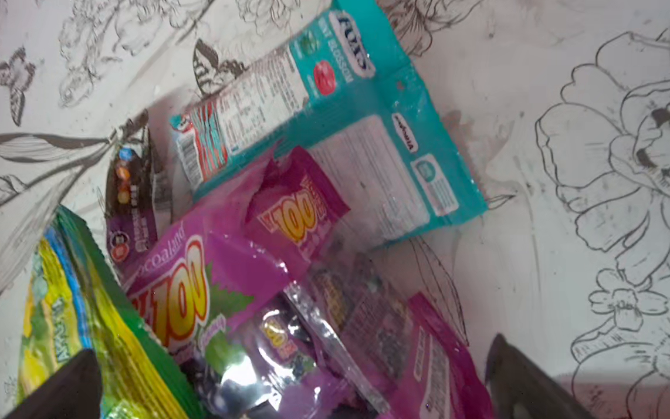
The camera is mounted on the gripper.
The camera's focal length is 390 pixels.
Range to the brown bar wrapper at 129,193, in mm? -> 264
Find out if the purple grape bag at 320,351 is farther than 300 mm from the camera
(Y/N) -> N
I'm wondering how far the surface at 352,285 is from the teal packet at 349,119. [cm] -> 8.0
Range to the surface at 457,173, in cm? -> 20.9
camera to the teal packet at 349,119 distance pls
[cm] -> 20.3
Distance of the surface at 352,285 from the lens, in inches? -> 6.5
